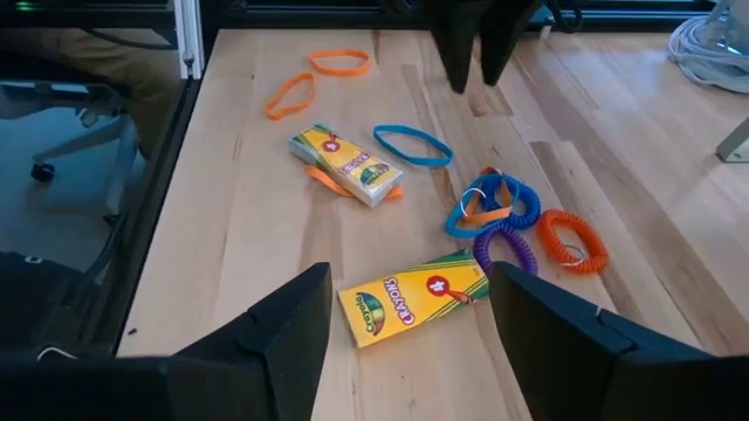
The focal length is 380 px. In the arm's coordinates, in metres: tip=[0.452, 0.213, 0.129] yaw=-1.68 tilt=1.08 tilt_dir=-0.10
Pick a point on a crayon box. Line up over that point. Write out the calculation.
Crayon box: at (414, 297)
Going straight down, the gripper lands at: (402, 400)
Error right in the image ≈ 0.009 m
Error up in the image ≈ 0.057 m
Image right, in the arm's axes = (cos(yaw), sin(yaw)) = (cos(-1.68), sin(-1.68)) = (-0.109, -0.994)
Image up, in the arm's axes = (-sin(yaw), cos(yaw)) = (0.994, -0.109)
Move = error right × image right + error up × image up = 0.009 × (-0.109, -0.994) + 0.057 × (0.994, -0.109) = (0.056, -0.015) m
Goal = tip + move = (0.452, 0.213) + (0.056, -0.015) = (0.508, 0.198) m
Length of the move = √(0.056² + (-0.015)²) = 0.058 m
Already lined up (within 0.02 m)? 0.058 ≥ 0.02, so no
